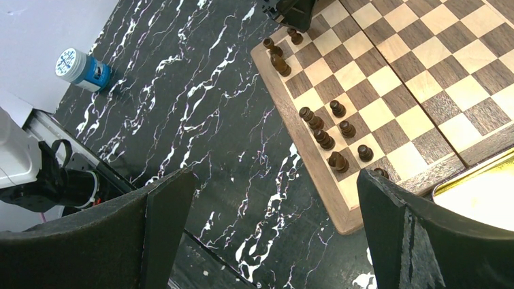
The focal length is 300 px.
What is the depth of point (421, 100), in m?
0.317
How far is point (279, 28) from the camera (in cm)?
45.7
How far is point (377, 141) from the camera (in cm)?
32.4
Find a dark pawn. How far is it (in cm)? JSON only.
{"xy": [340, 110], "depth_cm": 34.0}
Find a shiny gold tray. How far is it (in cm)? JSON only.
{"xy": [506, 193], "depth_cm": 28.2}
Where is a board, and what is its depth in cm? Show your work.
Pixel: (342, 72)
Edge pixels: (299, 150), (399, 79)
Apparent size = sqrt((399 - 299)^2 + (150 - 79)^2) = 123 px
Real size ≈ 14.2 cm
Distance from the camera = focal length * real size / apparent size = 300 * 14.2 / 123 = 34.6 cm
